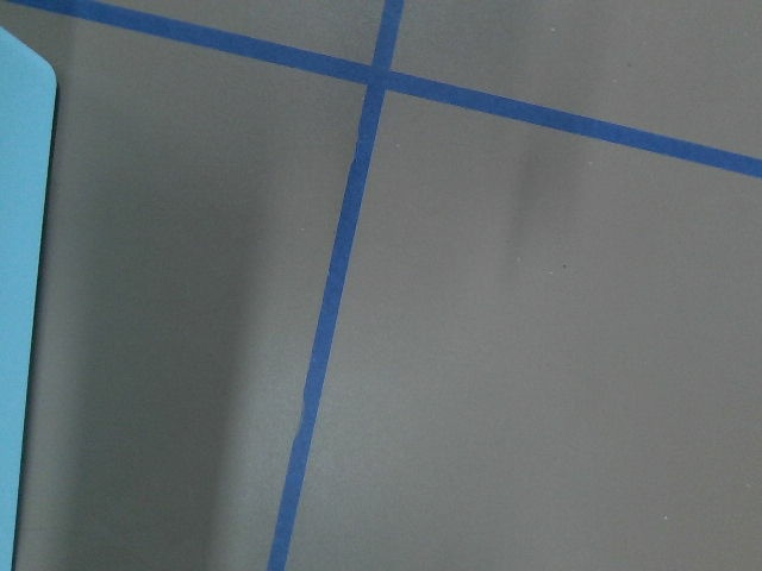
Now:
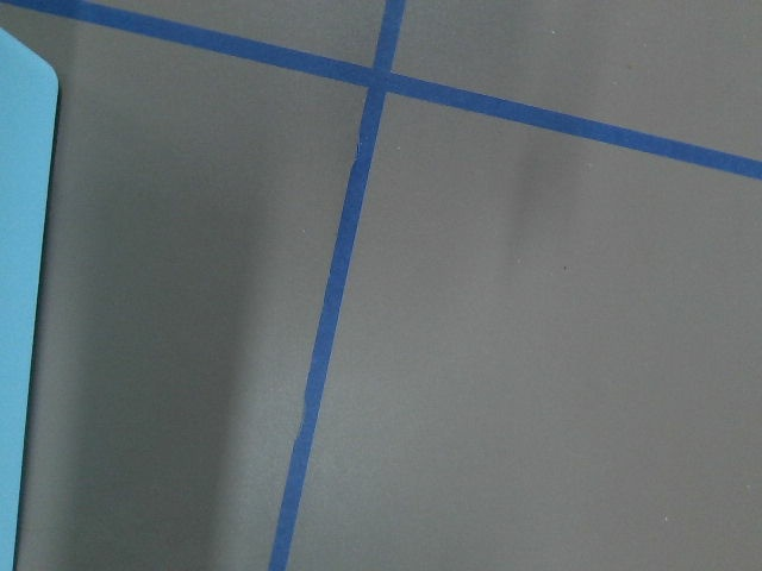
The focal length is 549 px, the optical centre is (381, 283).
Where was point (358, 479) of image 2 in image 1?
[358, 478]
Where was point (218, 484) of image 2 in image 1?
[217, 483]
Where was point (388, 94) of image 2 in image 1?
[387, 92]
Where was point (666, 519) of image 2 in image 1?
[666, 518]
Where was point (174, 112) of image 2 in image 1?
[173, 110]
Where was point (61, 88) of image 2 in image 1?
[59, 86]
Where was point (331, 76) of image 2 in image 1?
[330, 74]
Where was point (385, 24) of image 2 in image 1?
[384, 22]
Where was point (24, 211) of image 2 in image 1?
[22, 208]
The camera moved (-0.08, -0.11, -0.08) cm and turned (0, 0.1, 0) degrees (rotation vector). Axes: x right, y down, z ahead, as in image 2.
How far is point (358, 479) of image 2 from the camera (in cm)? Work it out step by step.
Same point in image 1: (358, 478)
Lens distortion: small
Without the rotation = (358, 478) rotated by (0, -0.1, 0) degrees = (357, 478)
Disparity in x = 357 - 358 = -1 px, too small to triangulate
Depth by eye ≈ 32.7 cm
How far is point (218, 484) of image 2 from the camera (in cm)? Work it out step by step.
Same point in image 1: (217, 483)
Lens distortion: small
Without the rotation = (217, 483) rotated by (0, -0.1, 0) degrees = (216, 483)
Disparity in x = 216 - 218 = -2 px, too small to triangulate
Depth by eye ≈ 32.0 cm
